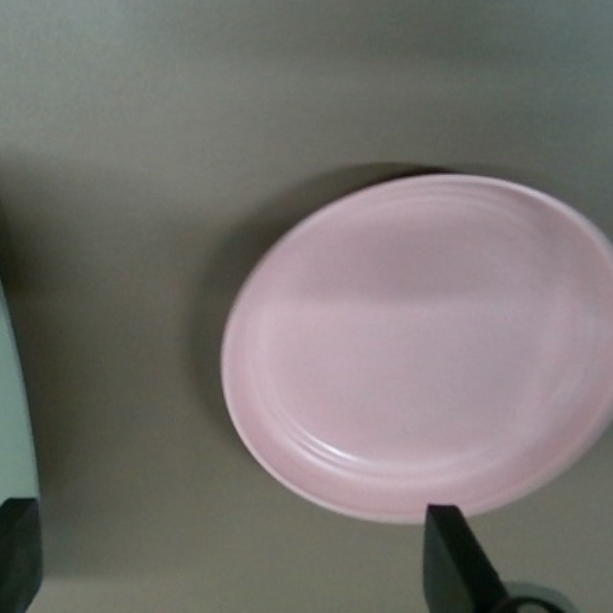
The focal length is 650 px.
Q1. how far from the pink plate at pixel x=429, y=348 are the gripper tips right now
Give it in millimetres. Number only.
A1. 194

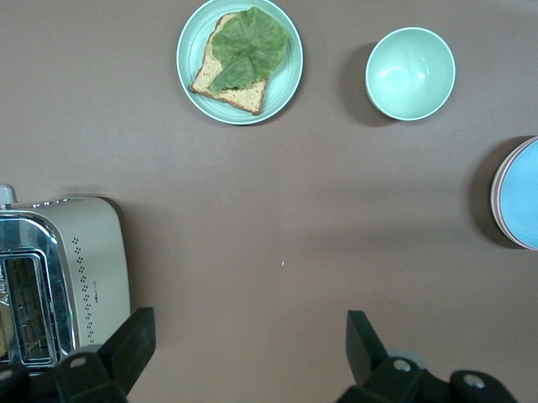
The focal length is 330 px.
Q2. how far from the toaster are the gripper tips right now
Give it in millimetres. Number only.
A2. 342

